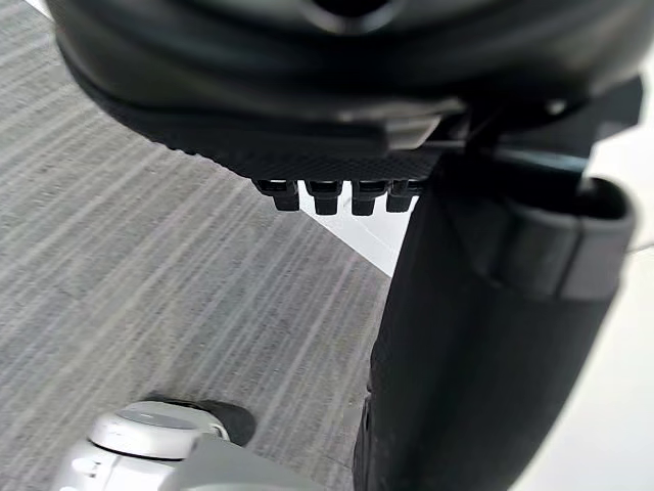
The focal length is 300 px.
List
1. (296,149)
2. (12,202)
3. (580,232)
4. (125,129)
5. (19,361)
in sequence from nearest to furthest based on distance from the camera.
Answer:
(580,232) → (296,149) → (19,361) → (12,202) → (125,129)

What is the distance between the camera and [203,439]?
25.7cm

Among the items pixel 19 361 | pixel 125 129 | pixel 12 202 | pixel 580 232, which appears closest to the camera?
pixel 580 232

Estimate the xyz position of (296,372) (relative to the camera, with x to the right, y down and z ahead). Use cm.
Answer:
(-8.8, 23.2, 62.3)

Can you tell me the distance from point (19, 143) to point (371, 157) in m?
0.771

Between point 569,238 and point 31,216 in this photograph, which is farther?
point 31,216

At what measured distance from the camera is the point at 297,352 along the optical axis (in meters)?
0.637

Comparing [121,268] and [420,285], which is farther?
[121,268]

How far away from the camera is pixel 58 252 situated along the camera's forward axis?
1.674 feet

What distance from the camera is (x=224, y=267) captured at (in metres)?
0.626

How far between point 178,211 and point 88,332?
0.872ft

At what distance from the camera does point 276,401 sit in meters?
0.587

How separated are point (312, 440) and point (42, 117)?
80.4 cm

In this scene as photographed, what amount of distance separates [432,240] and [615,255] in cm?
2.4

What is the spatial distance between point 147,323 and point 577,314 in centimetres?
62.8

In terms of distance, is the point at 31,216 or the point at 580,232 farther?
the point at 31,216

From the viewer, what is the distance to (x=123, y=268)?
54.6cm

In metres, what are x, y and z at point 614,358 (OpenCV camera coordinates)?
(0.375, 0.135, 0.410)

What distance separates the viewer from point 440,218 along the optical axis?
0.050 m

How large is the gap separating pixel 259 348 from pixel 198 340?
112 millimetres

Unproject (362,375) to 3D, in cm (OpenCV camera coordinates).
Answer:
(5.0, 26.3, 68.5)

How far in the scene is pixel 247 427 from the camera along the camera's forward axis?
55.1cm

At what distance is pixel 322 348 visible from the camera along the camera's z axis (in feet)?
2.176
